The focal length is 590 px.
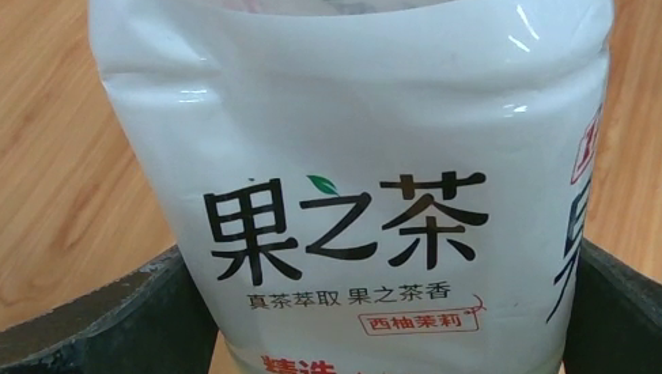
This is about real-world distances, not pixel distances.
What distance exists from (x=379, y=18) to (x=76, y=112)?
0.414 meters

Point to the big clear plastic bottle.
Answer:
(354,113)

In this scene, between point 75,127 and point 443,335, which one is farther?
point 75,127

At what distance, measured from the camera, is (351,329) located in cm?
10.6

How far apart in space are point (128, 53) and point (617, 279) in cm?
9.1

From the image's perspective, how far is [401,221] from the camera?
8.7 centimetres

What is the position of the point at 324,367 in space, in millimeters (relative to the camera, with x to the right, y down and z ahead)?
(-1, 35, 116)

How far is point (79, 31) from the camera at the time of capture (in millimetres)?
473

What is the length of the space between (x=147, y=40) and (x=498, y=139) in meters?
0.048

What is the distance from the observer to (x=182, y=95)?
0.271ft

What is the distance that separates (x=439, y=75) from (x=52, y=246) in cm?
37.5

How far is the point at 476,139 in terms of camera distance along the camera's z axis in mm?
76

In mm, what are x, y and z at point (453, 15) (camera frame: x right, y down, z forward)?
(15, -20, 68)

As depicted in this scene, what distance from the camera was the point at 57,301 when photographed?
0.375 m

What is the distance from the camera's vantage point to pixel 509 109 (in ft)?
0.239

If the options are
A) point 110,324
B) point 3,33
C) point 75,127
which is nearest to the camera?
point 110,324

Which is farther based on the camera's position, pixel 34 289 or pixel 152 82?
pixel 34 289

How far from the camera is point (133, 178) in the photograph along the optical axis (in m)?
0.409
